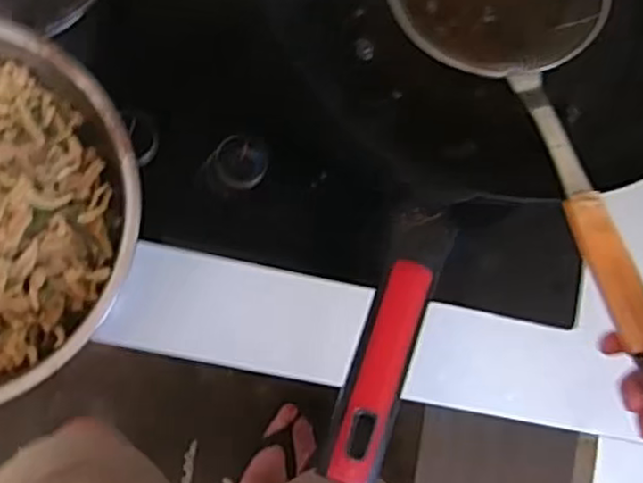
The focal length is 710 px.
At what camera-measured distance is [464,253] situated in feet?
2.05

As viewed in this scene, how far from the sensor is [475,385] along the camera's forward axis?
2.044ft

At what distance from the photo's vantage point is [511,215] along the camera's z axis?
0.60m

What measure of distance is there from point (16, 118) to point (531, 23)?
0.40m

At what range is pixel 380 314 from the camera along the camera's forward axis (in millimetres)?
405

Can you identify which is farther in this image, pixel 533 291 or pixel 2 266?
pixel 533 291

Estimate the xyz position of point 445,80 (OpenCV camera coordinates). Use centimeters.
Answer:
(9.0, -11.6, 51.9)

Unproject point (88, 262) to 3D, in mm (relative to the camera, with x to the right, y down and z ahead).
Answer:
(-182, 17, 552)

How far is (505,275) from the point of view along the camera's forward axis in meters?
0.61

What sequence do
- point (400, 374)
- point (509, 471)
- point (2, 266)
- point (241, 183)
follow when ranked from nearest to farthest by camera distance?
point (400, 374)
point (2, 266)
point (241, 183)
point (509, 471)

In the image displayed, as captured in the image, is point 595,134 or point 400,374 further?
point 595,134

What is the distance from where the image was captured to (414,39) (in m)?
0.52

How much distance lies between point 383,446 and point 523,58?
321mm

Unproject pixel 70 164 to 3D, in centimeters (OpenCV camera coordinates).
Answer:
(-19.4, -5.9, 54.6)

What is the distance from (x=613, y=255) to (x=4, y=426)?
1.14 m

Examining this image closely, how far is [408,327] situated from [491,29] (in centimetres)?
26.9

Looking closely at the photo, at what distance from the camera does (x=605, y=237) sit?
0.42 metres

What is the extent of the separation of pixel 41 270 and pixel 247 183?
0.17 meters

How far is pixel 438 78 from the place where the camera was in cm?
52.1

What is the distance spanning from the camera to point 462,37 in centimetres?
54.9

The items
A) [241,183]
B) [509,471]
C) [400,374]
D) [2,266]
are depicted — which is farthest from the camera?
[509,471]

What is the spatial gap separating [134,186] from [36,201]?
80 millimetres

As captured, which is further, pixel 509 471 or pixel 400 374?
pixel 509 471
